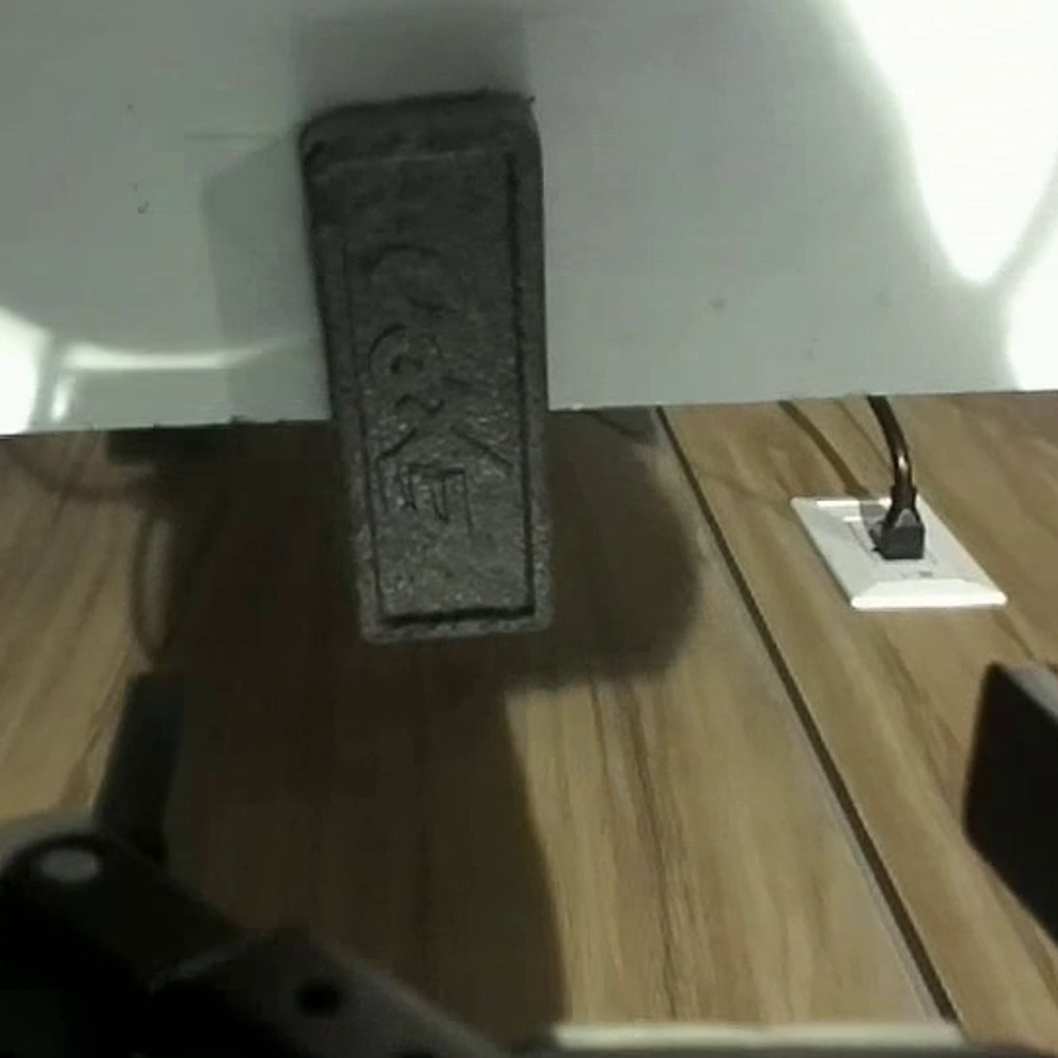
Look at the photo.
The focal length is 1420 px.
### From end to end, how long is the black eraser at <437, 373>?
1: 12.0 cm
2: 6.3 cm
1

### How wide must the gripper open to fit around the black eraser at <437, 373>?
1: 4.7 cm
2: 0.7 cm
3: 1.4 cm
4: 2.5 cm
1

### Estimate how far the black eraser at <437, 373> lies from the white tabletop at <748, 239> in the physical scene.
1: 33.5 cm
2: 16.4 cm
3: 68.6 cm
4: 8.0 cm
4

